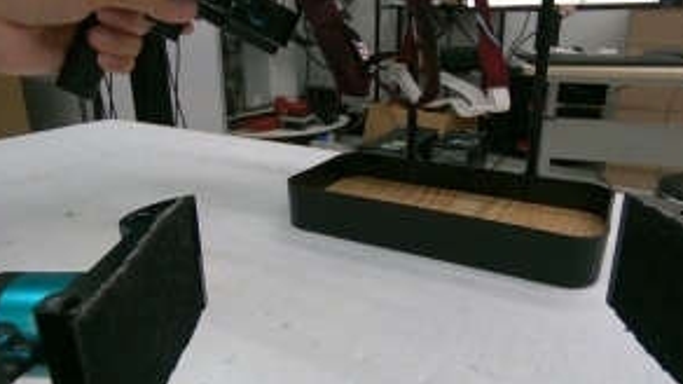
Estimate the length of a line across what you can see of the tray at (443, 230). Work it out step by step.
Real size ≈ 18.6 cm
Opposite edges: (288, 187), (604, 240)
Size in pixels = √((604 − 288)² + (240 − 187)²) = 320 px
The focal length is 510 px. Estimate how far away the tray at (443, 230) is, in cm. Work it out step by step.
Depth = focal length × real size / size in pixels = 510 × 18.6 / 320 = 29.6 cm
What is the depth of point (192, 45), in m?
2.40
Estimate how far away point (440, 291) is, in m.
0.27
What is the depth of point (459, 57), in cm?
285.1
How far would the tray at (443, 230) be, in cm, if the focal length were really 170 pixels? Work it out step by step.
Depth = focal length × real size / size in pixels = 170 × 18.6 / 320 = 9.9 cm
